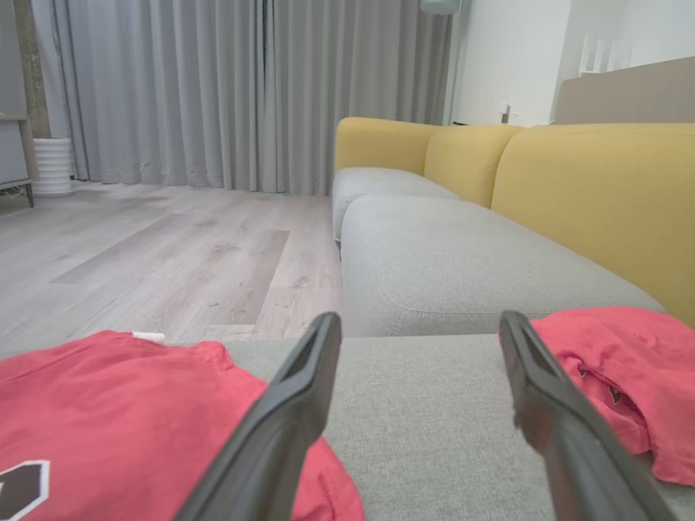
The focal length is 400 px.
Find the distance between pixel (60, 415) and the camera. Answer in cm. about 25.8 cm
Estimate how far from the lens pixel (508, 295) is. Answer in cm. about 62.4 cm
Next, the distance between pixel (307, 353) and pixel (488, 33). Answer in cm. about 298.5 cm
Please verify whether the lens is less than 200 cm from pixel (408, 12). nope
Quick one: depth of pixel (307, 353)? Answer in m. about 0.092 m
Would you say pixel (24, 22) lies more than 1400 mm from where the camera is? yep
